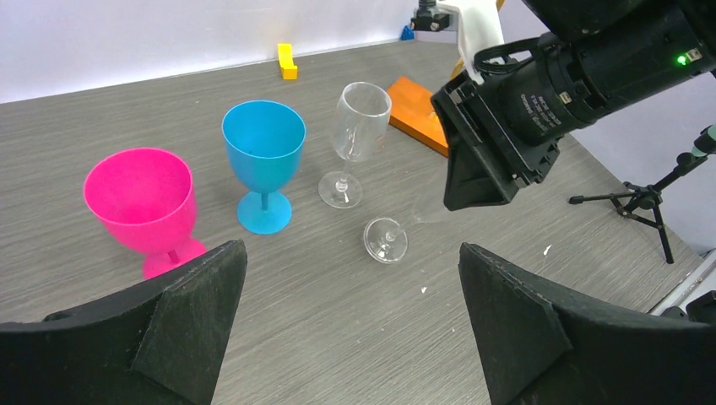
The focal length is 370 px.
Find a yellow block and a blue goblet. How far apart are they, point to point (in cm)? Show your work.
Yellow block: at (290, 69), depth ≈ 66.5 cm
Blue goblet: at (262, 126), depth ≈ 41.9 cm
Gap in the image plane ≈ 15.7 cm
Depth gap = 66.5 − 41.9 = 24.6 cm
Total distance = √(gap in the image plane² + depth gap²) = √(15.7² + 24.6²) = 29.2 cm
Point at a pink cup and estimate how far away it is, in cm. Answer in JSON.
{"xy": [140, 197], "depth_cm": 36.9}
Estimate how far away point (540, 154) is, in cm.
26.6
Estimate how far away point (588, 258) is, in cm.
58.6
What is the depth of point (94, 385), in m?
0.064
